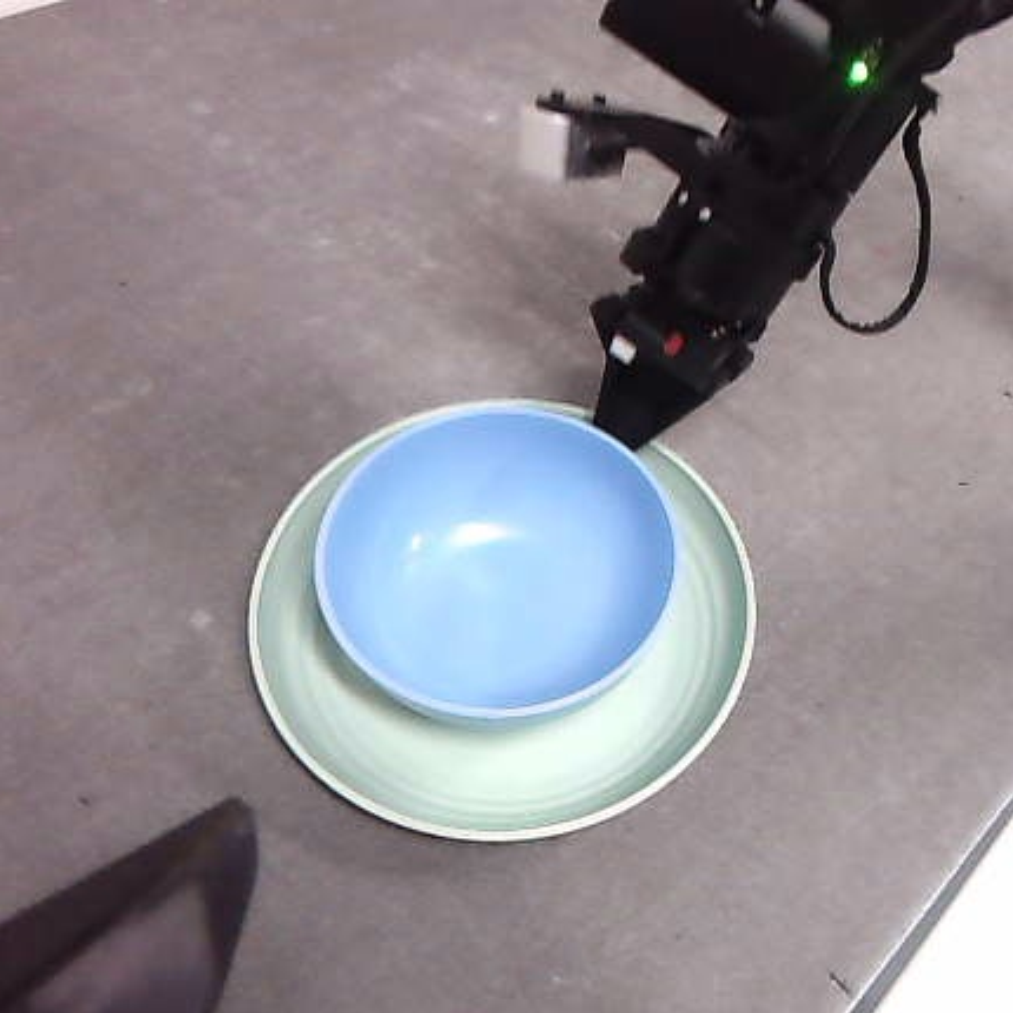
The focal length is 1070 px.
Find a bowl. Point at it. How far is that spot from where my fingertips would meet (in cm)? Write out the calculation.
Where the fingertips would meet: pixel (664, 823), depth ≈ 12.3 cm
Bowl: pixel (493, 554), depth ≈ 47.2 cm
Forward = object depth − fingertip depth = 47.2 − 12.3 = 34.9 cm
Right of the fingertips ≈ -7.3 cm
Down from the fingertips ≈ -3.5 cm
Straight-line distance = √(forward² + right² + down²) = √(34.9² + (-7.3)² + (-3.5)²) = 35.8 cm
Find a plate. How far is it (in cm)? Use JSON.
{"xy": [684, 707], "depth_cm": 43.9}
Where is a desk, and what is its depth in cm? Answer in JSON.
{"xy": [121, 281], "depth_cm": 55.9}
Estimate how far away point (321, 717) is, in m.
0.42
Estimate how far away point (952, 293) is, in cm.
64.4
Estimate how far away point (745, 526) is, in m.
0.51
